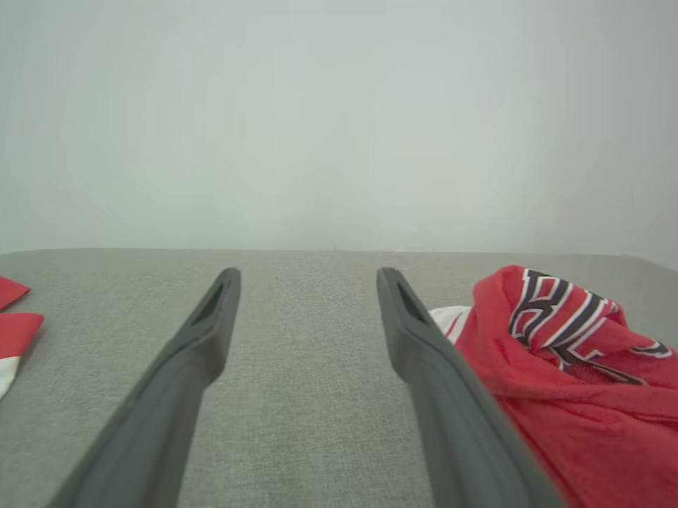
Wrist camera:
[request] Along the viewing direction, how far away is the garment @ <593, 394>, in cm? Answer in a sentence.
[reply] Along the camera's viewing axis, the garment @ <593, 394> is 17.9 centimetres out.
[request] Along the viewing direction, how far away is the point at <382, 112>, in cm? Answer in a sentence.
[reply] Along the camera's viewing axis, the point at <382, 112> is 53.1 centimetres out.
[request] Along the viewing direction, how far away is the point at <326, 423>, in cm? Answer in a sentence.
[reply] Along the camera's viewing axis, the point at <326, 423> is 20.7 centimetres out.
